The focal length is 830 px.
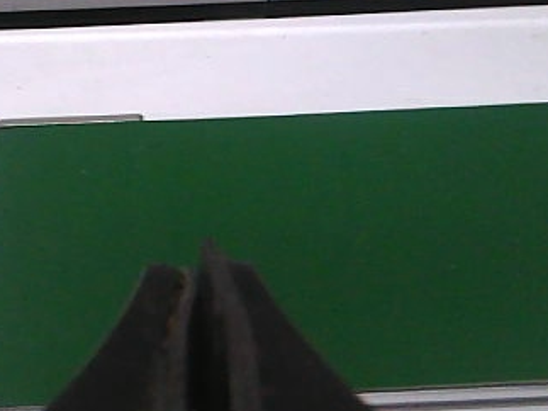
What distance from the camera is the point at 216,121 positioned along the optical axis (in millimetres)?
413

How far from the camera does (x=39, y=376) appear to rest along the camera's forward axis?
12.61 inches

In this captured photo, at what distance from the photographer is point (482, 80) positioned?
0.547 metres

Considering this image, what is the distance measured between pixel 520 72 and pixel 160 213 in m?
0.291

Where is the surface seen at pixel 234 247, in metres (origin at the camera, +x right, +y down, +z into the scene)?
(-0.017, 0.018, 0.366)

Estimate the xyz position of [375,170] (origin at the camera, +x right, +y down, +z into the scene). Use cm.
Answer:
(4.7, -1.7, 39.9)

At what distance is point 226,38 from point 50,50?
0.120 metres

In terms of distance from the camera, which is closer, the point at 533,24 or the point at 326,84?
the point at 326,84

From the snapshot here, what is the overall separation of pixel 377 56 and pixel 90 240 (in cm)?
27.1

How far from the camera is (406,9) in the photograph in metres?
0.596

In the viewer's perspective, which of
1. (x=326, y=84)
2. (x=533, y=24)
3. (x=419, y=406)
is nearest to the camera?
(x=419, y=406)

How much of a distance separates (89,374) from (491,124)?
365mm

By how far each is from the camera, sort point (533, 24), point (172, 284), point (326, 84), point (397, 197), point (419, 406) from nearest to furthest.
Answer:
point (172, 284) → point (419, 406) → point (397, 197) → point (326, 84) → point (533, 24)

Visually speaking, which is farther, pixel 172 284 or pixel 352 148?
pixel 352 148

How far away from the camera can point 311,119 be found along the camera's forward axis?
418 millimetres

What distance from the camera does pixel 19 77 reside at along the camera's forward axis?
1.734ft

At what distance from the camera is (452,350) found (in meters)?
0.340

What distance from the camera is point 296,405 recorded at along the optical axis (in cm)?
7.8

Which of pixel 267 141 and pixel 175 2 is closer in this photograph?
pixel 267 141

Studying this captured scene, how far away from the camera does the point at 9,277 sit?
349 mm

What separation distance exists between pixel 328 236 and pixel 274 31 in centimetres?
24.2

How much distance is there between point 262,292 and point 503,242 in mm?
289

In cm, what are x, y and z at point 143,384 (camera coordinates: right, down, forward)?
(-1.2, 1.7, 8.1)
